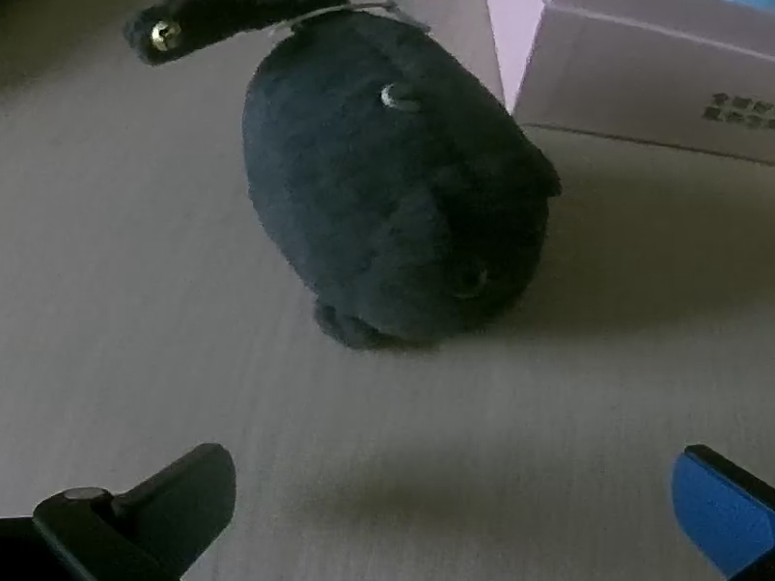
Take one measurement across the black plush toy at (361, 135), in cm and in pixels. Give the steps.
Actual size ≈ 6.3 cm
Opposite edges: (254, 209), (463, 67)
Apparent size = sqrt((463 - 254)^2 + (209 - 67)^2) = 253 px
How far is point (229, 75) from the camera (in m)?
0.26
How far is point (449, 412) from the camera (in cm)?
18.9
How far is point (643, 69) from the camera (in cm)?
24.9
